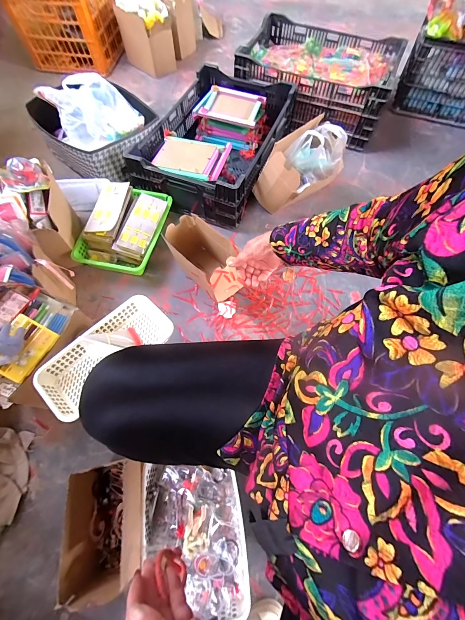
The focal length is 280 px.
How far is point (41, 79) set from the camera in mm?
1500

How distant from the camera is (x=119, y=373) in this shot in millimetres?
345

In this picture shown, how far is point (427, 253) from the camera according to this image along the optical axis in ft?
0.55

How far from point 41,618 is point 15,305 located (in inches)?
25.85

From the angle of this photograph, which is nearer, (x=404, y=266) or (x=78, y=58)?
(x=404, y=266)

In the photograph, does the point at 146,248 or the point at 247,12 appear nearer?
the point at 146,248

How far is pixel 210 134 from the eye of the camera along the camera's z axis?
1190mm

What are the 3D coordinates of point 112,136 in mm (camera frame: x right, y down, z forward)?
(-437, -632, 1016)

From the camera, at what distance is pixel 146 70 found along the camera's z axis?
1501mm

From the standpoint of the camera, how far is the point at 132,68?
1494 mm

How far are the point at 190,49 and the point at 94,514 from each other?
2230 millimetres

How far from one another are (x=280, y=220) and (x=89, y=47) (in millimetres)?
1419

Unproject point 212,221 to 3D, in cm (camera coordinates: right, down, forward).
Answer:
(-7.4, -32.0, 101.2)

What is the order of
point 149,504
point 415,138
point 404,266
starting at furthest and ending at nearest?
point 415,138, point 149,504, point 404,266

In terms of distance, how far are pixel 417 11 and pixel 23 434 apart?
3.10 metres

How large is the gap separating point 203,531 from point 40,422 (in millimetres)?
501

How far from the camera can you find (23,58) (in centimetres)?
171.4

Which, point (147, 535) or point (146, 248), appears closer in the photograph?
point (147, 535)

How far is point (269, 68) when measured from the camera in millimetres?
1123

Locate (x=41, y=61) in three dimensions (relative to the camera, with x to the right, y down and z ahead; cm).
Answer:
(-102.1, -133.0, 149.3)

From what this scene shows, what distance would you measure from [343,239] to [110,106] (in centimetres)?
110.0

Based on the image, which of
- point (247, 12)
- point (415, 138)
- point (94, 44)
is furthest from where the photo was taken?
point (247, 12)

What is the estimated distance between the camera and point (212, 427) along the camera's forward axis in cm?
36.8
